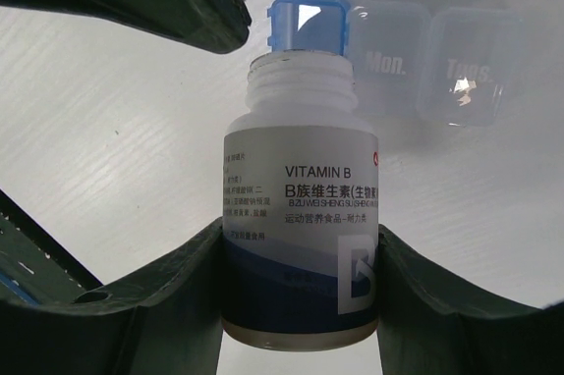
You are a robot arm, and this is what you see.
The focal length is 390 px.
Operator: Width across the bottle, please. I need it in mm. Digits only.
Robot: 46
